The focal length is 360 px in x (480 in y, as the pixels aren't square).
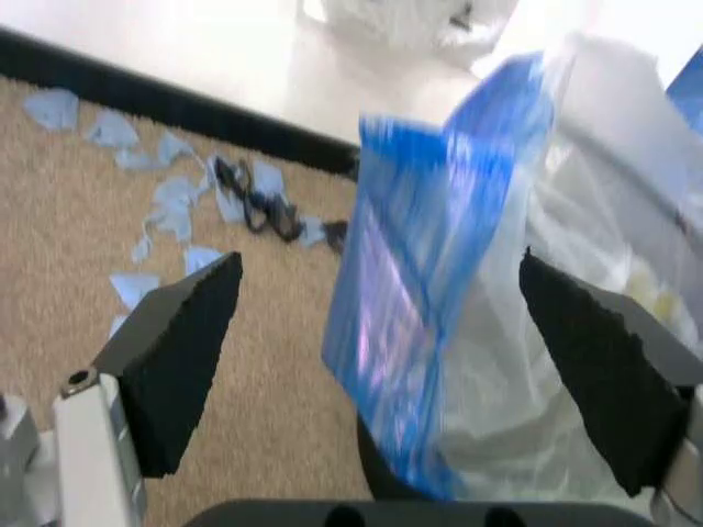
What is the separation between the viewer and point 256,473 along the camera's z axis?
33.5 centimetres

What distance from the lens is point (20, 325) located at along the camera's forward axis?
1.049ft

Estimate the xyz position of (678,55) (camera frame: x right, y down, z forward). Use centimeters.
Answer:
(55.9, -26.6, 60.7)

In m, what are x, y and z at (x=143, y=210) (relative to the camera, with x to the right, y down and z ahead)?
(-0.253, -0.049, 0.433)

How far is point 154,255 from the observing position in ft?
1.336

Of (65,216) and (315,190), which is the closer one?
(65,216)

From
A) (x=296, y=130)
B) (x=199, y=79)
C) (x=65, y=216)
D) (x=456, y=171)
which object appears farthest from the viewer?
(x=296, y=130)

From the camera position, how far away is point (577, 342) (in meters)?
0.097

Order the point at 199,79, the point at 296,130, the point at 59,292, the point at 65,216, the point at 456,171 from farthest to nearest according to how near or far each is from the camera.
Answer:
the point at 296,130
the point at 199,79
the point at 65,216
the point at 59,292
the point at 456,171

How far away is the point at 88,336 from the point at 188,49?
301mm

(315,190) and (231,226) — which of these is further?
(315,190)

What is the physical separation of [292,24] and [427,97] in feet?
0.743

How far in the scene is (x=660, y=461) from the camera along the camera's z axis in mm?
76

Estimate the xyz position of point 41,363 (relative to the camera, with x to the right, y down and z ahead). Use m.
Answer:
(-0.273, 0.066, 0.311)

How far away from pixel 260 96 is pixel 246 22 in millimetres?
79

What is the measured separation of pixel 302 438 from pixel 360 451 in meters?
0.064

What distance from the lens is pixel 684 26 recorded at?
1.898 feet

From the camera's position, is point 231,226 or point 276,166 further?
point 276,166

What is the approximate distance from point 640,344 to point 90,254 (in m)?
0.457

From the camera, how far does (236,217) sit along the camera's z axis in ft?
1.583

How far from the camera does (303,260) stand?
1.617 ft

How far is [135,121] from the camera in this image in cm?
49.7

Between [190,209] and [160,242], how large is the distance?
0.184ft
